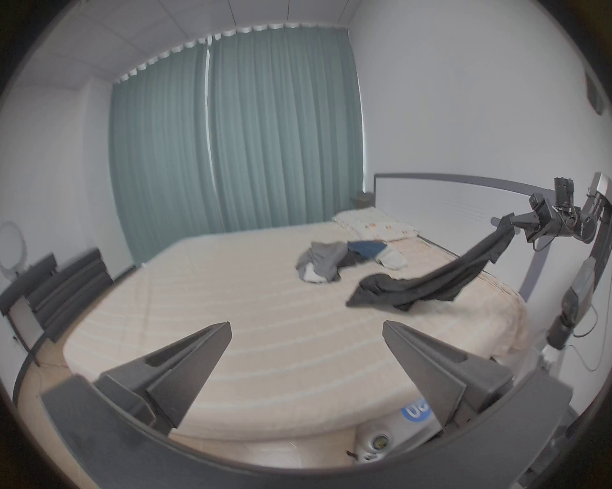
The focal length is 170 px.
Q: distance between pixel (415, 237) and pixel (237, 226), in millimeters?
1749 mm
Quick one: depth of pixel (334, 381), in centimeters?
30.9 cm
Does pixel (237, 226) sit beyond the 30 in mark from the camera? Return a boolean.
True
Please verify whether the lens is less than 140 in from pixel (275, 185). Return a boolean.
True
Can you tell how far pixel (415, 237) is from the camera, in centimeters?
101.1 cm
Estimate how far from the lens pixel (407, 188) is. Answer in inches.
41.7 in
